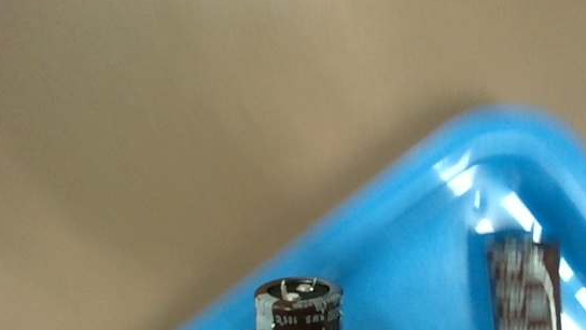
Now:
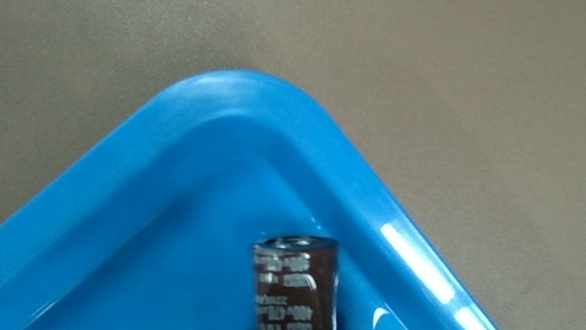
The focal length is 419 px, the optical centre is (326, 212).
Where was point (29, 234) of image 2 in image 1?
[355, 228]
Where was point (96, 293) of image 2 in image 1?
[364, 270]
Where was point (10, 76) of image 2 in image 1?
[314, 107]
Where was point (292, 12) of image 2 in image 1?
[535, 53]
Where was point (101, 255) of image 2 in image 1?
[376, 242]
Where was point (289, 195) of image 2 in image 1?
[521, 203]
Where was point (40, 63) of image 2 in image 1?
[336, 97]
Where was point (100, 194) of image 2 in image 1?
[406, 202]
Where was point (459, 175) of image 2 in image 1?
out of view
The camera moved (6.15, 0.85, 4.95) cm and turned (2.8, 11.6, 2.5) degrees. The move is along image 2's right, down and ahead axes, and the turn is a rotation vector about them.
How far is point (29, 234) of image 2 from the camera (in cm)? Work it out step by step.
In image 1: (355, 228)
Lens distortion: small
Without the rotation = (355, 228) rotated by (-2.8, -11.6, -2.5) degrees = (271, 249)
Parallax in x = 271 - 29 = 242 px
Pixels from centre = 271 - 326 = -55 px
Depth = (focal length × move right - pixels from centre × move ahead) / parallax = (419 × 6.15 - (-55) × 4.95) / 242 = (2576.85 - (-272.25)) / 242 = 2849.1 / 242 = 11.8 cm
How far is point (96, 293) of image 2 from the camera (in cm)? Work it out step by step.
In image 1: (364, 270)
Lens distortion: small
Without the rotation = (364, 270) rotated by (-2.8, -11.6, -2.5) degrees = (282, 291)
Parallax in x = 282 - 96 = 186 px
Pixels from centre = 282 - 326 = -44 px
Depth = (focal length × move right - pixels from centre × move ahead) / parallax = (419 × 6.15 - (-44) × 4.95) / 186 = (2576.85 - (-217.8)) / 186 = 2794.65 / 186 = 15.0 cm
